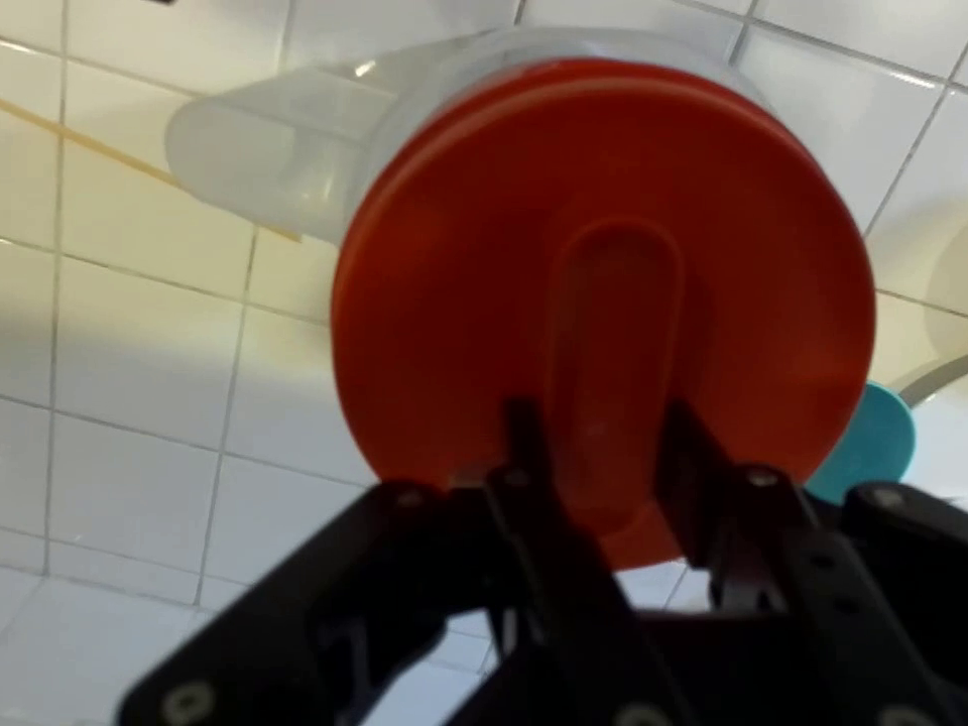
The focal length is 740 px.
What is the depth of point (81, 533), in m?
0.528
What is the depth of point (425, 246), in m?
0.148
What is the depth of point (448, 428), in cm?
16.6
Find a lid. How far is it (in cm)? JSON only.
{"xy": [604, 265], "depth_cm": 14.1}
